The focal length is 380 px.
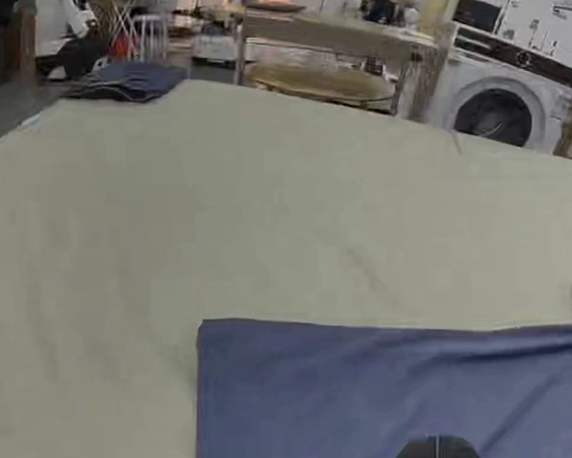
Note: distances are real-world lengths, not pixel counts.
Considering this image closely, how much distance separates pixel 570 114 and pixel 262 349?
1.74m

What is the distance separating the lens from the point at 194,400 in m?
0.31

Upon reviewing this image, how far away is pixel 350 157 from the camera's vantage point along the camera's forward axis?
732 mm

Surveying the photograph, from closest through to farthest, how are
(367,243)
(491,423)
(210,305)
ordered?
(491,423)
(210,305)
(367,243)

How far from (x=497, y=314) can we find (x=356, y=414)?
0.23 metres

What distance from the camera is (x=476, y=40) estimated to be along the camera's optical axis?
4.178ft

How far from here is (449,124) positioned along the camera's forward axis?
1497mm

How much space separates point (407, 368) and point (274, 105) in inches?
29.82

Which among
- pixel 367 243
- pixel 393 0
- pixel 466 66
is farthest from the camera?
pixel 393 0

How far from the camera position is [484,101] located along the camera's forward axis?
1.41 m

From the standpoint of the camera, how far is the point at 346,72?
6.566ft

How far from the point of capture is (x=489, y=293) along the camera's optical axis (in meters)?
0.44

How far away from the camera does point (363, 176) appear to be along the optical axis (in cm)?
66.8

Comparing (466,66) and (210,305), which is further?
(466,66)

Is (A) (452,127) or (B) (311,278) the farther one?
(A) (452,127)

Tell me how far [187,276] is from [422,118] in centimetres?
141.8

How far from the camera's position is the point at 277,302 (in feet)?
1.33

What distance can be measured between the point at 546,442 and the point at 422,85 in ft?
5.41

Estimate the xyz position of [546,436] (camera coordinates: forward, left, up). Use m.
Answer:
(0.271, -0.237, -0.203)

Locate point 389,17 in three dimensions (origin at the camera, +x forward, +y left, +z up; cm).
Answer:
(251.8, -63.2, 155.8)

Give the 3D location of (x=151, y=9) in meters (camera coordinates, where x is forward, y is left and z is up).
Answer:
(4.953, 2.147, 3.054)

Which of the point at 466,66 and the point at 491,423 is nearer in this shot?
the point at 491,423

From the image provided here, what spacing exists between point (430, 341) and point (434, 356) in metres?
0.02
